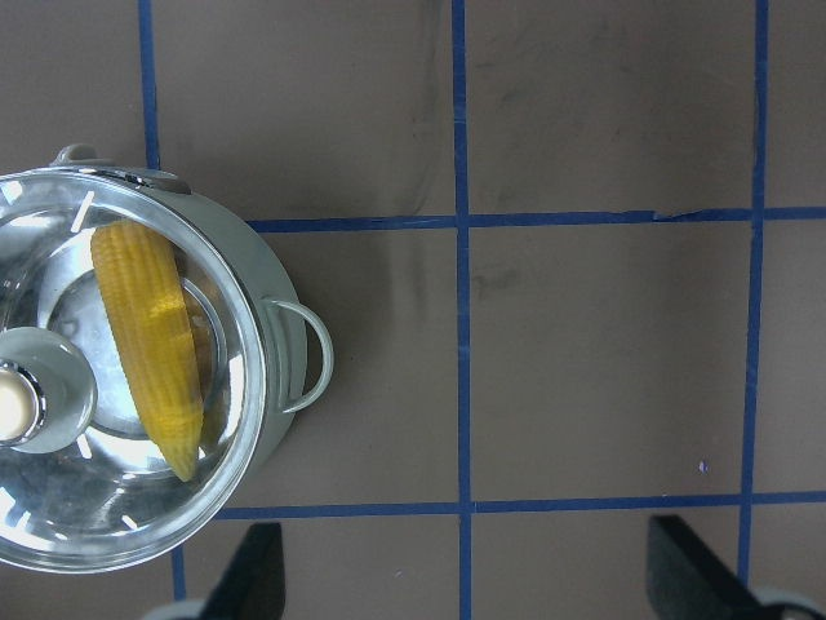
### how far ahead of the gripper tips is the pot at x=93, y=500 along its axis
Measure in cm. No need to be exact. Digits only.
23

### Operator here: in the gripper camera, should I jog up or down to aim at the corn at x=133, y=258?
up

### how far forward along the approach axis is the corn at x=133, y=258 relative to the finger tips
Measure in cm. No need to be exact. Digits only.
23

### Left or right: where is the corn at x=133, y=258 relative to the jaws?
left

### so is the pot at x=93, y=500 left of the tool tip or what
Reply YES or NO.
YES

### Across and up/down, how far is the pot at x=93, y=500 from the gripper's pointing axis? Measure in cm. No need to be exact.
left by 23; down by 9

